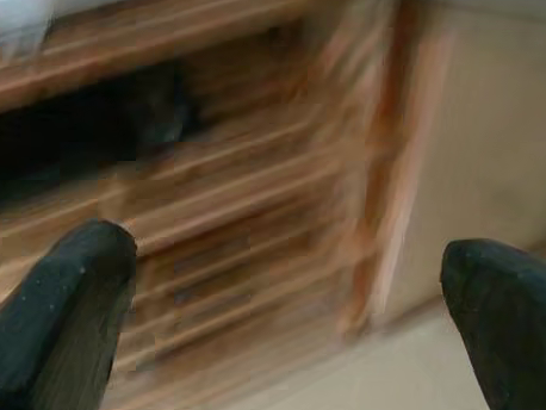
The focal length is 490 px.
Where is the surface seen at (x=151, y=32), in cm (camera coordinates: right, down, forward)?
(-8.4, -12.0, 33.2)

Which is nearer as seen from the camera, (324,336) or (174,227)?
(174,227)

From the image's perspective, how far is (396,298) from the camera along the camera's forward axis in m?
0.831

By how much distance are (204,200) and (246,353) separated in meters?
0.454

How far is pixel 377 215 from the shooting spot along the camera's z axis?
2.114 ft

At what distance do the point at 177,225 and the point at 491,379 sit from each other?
437 mm

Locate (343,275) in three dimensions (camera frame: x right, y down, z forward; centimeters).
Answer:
(11.3, 11.3, 78.2)

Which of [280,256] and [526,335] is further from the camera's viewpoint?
[280,256]

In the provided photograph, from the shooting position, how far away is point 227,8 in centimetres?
34.9

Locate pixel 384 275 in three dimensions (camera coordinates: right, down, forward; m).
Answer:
(0.174, 0.111, 0.770)

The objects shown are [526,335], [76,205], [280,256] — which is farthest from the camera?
[280,256]

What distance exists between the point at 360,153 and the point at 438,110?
102 mm

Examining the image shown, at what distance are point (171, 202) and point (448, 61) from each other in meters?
0.295

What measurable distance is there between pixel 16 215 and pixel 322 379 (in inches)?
23.83

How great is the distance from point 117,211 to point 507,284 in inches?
17.60

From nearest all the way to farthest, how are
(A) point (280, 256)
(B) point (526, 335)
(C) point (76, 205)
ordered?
1. (B) point (526, 335)
2. (C) point (76, 205)
3. (A) point (280, 256)

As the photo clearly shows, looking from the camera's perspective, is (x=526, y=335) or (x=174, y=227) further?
(x=174, y=227)

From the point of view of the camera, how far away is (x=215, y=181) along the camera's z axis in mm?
527

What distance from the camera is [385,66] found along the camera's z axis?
44.7 cm

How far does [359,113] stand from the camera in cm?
51.4

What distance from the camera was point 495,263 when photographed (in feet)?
0.271

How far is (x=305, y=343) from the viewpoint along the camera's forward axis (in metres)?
0.885

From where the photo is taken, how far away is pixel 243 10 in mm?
354
